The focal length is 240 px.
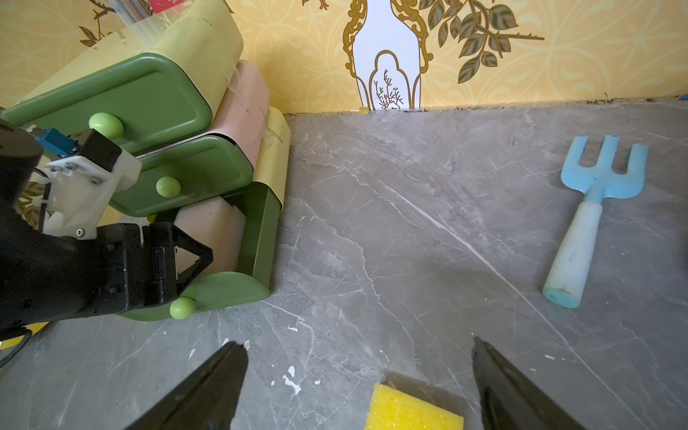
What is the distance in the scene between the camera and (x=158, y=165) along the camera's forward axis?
0.918 ft

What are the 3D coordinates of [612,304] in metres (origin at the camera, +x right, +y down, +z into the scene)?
(0.228, 0.072, 0.210)

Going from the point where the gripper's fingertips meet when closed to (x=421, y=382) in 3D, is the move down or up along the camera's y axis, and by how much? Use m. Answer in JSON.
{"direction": "down", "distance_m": 0.087}

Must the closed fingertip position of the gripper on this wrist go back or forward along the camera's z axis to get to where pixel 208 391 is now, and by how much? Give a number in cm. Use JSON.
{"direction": "back", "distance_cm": 1.9}

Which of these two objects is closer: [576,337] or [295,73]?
[576,337]

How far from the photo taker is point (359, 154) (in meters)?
0.423

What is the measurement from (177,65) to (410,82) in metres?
0.373

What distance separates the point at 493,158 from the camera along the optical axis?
1.115 feet

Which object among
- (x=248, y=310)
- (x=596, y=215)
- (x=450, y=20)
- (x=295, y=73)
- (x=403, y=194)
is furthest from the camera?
(x=295, y=73)

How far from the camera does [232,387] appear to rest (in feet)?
0.291

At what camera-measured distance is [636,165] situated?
0.249 metres

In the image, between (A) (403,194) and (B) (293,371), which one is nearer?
(B) (293,371)

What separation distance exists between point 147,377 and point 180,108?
0.290 m

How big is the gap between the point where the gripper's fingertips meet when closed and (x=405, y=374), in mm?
159

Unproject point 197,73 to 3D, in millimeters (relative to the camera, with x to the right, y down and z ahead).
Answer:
(-155, -134, 244)

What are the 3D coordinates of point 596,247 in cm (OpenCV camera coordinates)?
(24.4, 2.9, 24.0)

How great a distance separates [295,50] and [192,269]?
0.448m

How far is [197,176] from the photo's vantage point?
29.7 cm

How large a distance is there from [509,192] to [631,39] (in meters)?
0.249

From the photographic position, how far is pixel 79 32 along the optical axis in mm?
481

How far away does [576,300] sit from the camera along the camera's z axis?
0.202 meters

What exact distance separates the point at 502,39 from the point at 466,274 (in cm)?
34.1

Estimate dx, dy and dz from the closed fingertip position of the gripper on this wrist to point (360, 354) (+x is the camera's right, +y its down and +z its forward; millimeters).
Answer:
(8, 77, 145)

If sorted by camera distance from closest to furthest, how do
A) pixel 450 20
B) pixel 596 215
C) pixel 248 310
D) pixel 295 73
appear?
pixel 596 215 → pixel 248 310 → pixel 450 20 → pixel 295 73

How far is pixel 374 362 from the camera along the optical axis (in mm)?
233

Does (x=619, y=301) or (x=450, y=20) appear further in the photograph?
(x=450, y=20)

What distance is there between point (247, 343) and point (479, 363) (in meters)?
0.265
